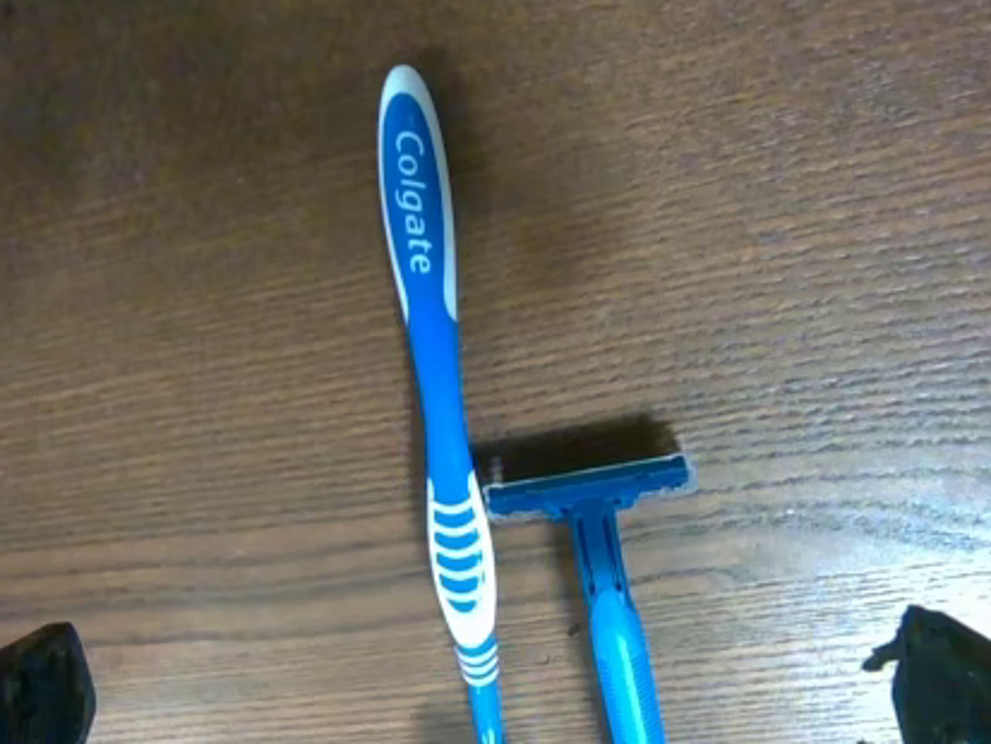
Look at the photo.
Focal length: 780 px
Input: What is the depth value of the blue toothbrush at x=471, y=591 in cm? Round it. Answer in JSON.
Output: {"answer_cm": 16}
